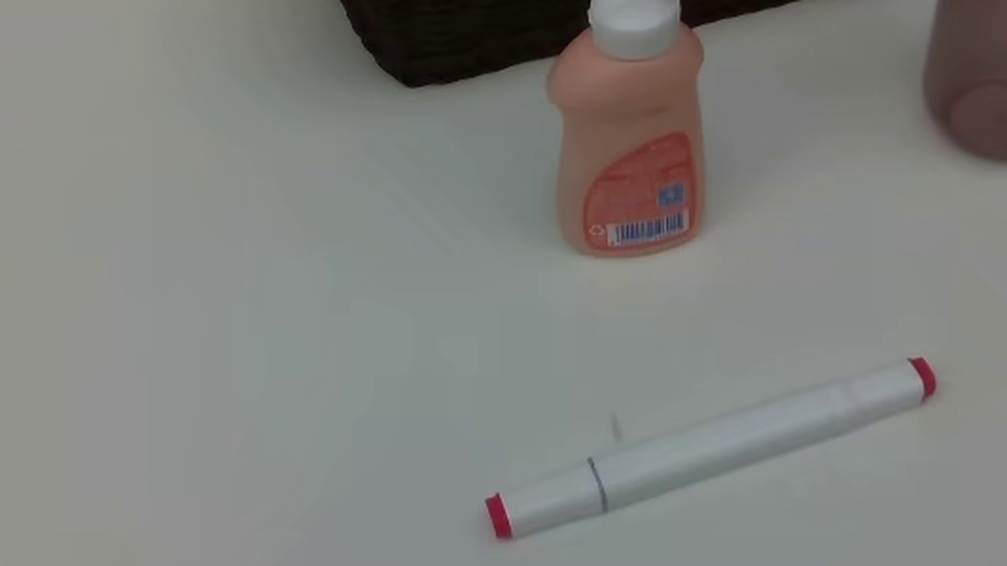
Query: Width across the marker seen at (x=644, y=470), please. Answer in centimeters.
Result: Around 1.7 cm, I'd say.
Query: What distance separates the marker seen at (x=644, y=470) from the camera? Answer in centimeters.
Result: That's 38.0 cm.
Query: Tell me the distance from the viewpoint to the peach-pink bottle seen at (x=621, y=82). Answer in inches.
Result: About 14.8 in.
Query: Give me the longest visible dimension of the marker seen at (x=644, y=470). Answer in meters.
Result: I'd put the marker seen at (x=644, y=470) at 0.157 m.
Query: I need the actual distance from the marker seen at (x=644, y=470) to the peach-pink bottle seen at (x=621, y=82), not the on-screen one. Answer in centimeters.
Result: Best guess: 12.7 cm.
